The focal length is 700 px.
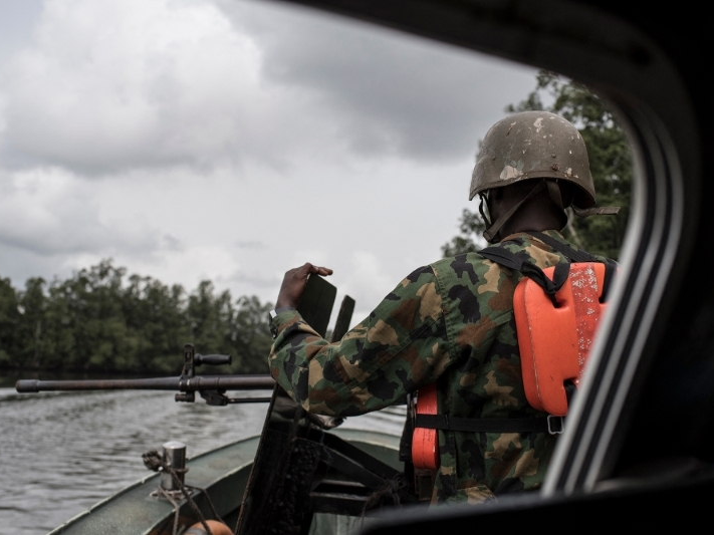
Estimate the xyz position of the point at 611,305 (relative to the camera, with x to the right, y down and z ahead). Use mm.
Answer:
(422, 63, 1159)

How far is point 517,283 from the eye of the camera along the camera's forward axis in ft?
8.24

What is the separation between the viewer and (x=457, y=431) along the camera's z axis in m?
2.56

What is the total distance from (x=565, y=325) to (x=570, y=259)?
0.50 meters

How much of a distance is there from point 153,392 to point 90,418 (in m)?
17.3

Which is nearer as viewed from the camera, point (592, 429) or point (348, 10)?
point (348, 10)

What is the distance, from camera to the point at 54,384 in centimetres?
547

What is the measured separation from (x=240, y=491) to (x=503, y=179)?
14.3 ft

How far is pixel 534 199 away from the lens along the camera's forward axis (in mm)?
2955

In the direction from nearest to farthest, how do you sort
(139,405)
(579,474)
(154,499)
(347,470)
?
(579,474)
(347,470)
(154,499)
(139,405)

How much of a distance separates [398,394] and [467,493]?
1.40ft

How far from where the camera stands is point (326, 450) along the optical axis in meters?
3.80

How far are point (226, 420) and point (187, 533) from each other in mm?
21320

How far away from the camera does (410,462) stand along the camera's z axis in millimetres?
3367

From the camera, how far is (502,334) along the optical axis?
8.04 feet

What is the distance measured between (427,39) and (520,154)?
217cm

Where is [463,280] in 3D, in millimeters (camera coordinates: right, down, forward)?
(380, 47, 2497)

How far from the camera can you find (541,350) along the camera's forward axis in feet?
7.54

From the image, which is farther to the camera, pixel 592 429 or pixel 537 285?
pixel 537 285

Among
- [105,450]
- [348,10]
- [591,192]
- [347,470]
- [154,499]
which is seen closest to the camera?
[348,10]

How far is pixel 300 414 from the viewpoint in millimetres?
3792

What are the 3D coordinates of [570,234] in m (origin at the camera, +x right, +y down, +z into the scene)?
(9.42, -1.46, 30.78)

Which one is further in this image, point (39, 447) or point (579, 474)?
point (39, 447)
